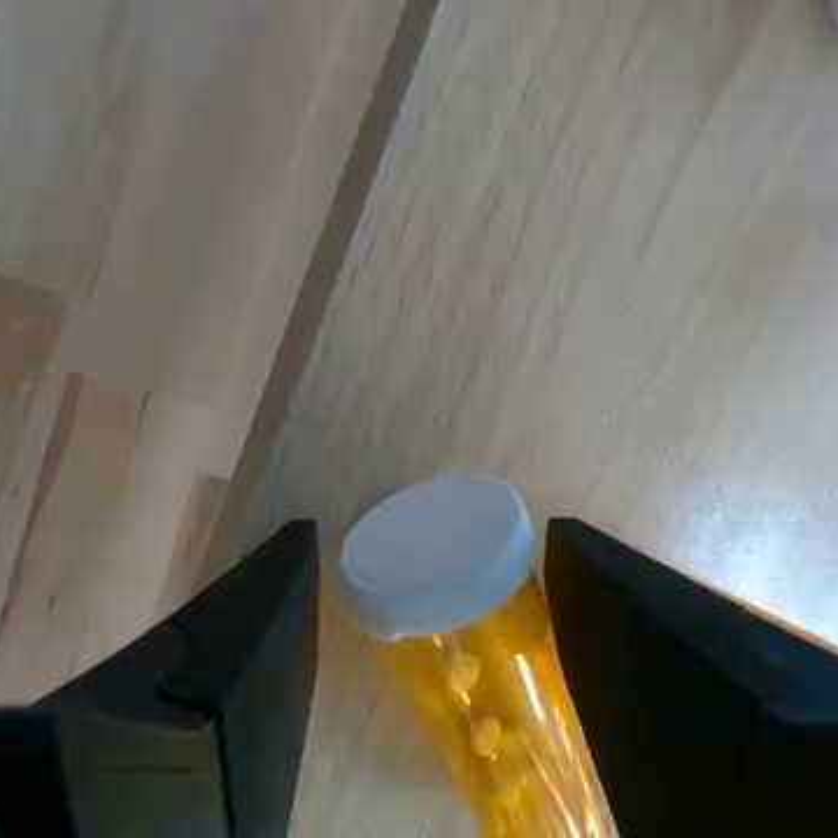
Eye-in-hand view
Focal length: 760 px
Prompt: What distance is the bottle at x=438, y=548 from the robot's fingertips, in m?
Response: 0.009 m

